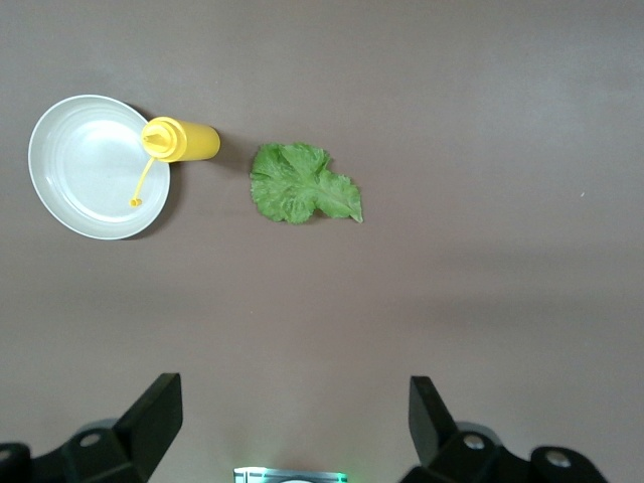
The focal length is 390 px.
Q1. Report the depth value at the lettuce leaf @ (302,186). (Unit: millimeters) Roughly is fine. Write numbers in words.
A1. five hundred forty-four millimetres

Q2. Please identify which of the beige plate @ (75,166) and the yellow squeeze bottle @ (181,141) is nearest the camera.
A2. the yellow squeeze bottle

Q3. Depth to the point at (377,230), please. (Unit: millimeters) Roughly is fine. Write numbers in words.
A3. five hundred sixty-seven millimetres

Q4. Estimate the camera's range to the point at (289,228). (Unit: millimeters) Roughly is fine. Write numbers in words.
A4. five hundred seventy-two millimetres

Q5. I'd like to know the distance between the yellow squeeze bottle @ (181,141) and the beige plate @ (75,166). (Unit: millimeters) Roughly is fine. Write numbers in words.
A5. two hundred fifty millimetres

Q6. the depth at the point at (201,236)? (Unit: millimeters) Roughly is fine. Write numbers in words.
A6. five hundred eighty millimetres

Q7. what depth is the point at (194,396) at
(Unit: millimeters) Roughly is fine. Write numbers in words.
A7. six hundred forty-three millimetres

